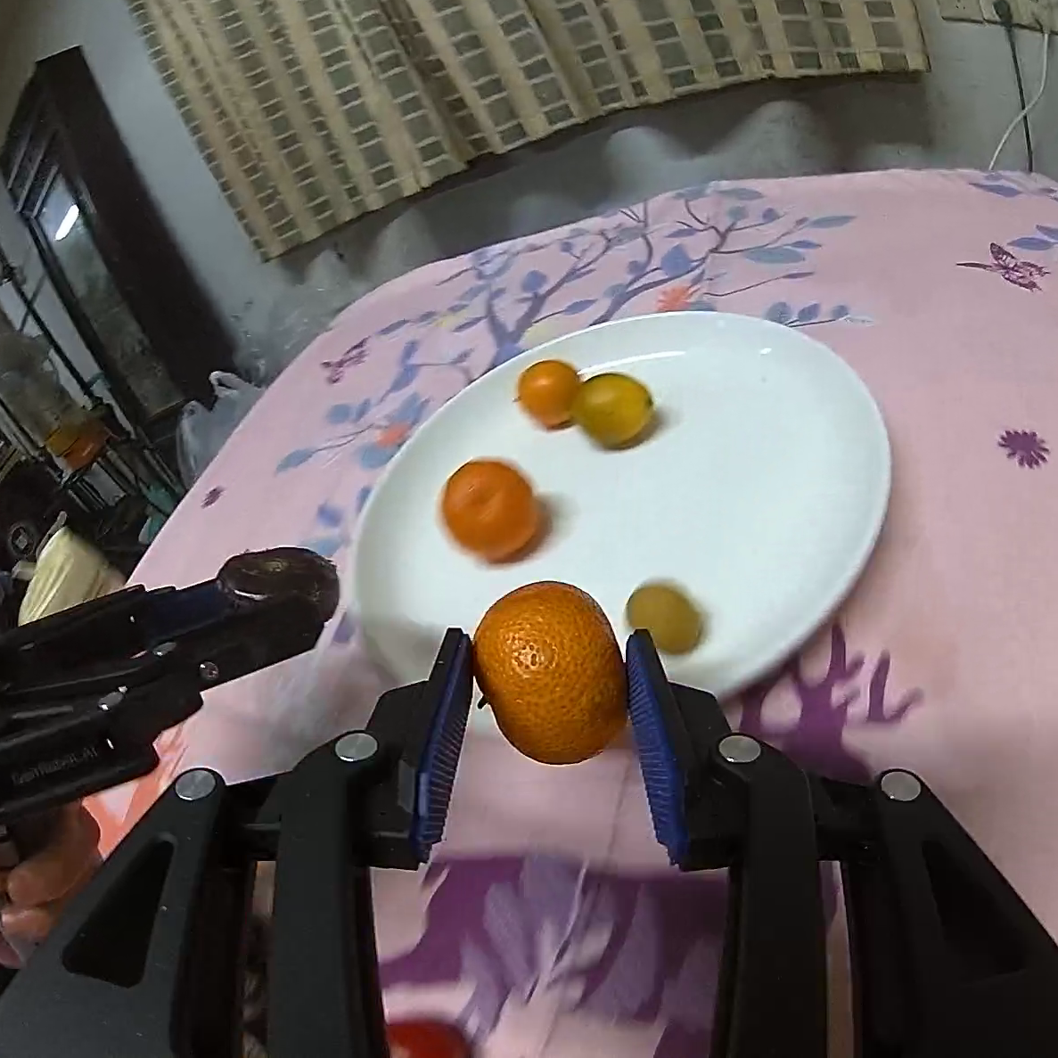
**Question:** With only the camera's flash lighting them and equally reflective surfaces, which should I tell someone will look dimmer, the orange near [548, 657] or the yellow-orange tomato near [548, 388]?
a. the orange
b. the yellow-orange tomato
**Answer:** b. the yellow-orange tomato

**Question:** If a robot cleared objects in order of distance from the camera, farthest first, would the yellow-orange tomato near [548, 388] be cleared before the orange near [548, 657]?
a. no
b. yes
**Answer:** b. yes

**Question:** Should a planner that only sees the left half of the picture be able to grasp the white plate near [757, 492]?
a. no
b. yes
**Answer:** a. no

